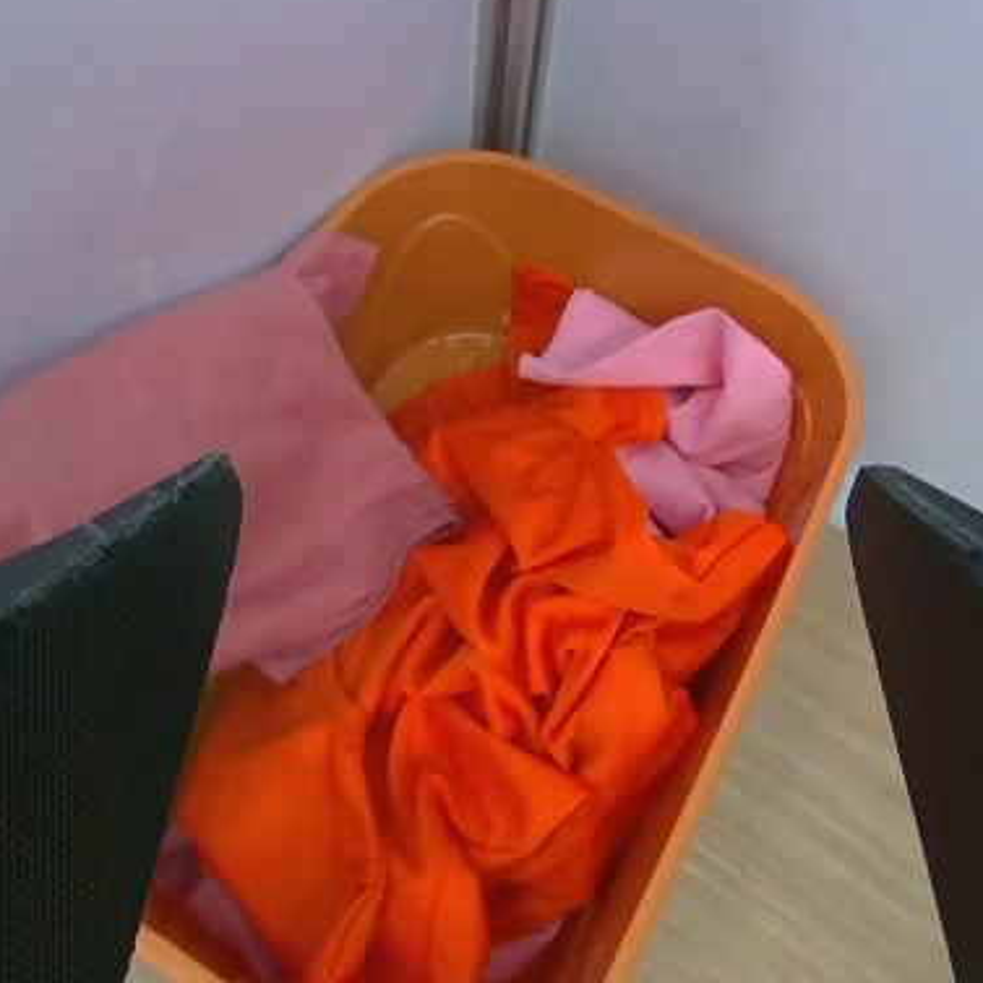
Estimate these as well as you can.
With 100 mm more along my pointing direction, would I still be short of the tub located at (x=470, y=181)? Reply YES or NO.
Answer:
YES
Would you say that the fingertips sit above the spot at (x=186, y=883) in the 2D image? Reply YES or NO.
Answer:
YES.
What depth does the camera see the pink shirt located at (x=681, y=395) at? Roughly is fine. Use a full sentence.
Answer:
The distance between the lens and the pink shirt located at (x=681, y=395) is 545 mm.
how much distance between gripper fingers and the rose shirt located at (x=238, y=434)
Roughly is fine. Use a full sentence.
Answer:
Measured at the fingertips, my distance to the rose shirt located at (x=238, y=434) is 325 mm.
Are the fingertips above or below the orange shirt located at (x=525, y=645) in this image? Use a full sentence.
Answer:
In the image, the fingertips are above the orange shirt located at (x=525, y=645).
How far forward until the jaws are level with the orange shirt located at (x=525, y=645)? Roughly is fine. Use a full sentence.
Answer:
The orange shirt located at (x=525, y=645) lies ahead of the gripper tips, along the gripper axis, by 99 mm.
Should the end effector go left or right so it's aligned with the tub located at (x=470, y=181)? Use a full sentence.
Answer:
Relative to my fingers, the tub located at (x=470, y=181) is on my left.
